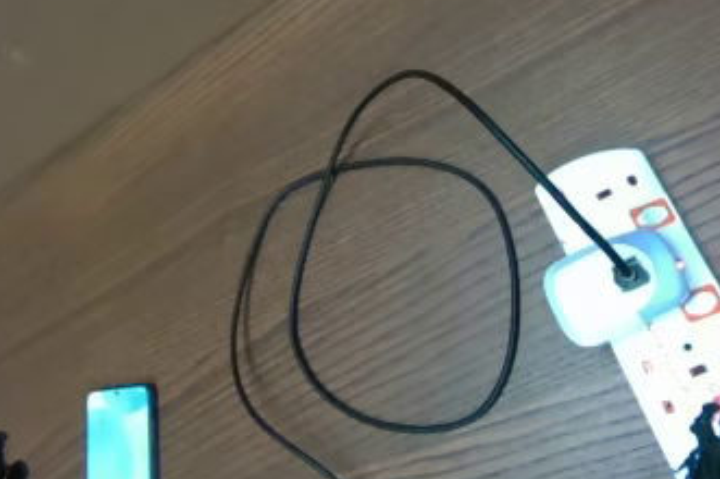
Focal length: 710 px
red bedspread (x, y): Not in this picture
